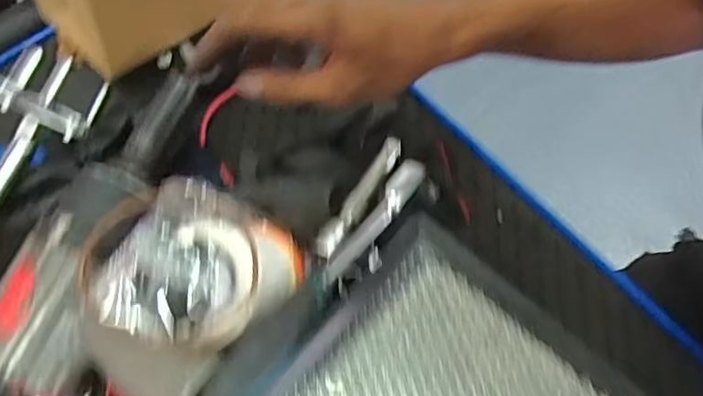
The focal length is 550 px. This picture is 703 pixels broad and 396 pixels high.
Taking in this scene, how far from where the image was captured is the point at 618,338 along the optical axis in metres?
0.428

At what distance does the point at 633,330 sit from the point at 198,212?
13.42 inches

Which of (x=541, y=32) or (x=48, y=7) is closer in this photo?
(x=541, y=32)

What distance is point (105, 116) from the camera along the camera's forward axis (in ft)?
1.545

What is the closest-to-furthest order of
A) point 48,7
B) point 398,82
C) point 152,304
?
point 152,304 < point 398,82 < point 48,7

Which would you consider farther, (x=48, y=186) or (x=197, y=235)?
(x=48, y=186)

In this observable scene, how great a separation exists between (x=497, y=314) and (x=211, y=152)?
27.4 cm

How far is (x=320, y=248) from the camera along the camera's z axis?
15.92 inches

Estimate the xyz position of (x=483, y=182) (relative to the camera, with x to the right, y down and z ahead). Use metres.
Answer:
(0.112, -0.013, 0.469)

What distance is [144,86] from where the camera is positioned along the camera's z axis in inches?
19.19

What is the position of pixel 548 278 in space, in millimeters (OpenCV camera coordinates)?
(161, 65, 449)

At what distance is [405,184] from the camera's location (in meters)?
0.429

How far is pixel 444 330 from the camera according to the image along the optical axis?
13.42 inches

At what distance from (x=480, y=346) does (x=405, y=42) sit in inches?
7.53

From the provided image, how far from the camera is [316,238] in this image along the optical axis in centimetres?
40.7

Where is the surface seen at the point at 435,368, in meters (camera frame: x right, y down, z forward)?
(0.051, 0.102, 0.333)

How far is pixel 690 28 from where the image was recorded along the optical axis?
40.2 cm

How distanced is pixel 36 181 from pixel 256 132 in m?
0.177

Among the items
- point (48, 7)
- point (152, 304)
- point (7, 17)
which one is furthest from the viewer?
point (7, 17)

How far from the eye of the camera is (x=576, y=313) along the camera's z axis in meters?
0.437

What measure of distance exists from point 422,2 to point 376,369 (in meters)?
0.229

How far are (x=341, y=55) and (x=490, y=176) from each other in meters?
0.202

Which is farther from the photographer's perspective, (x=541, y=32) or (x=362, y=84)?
(x=541, y=32)
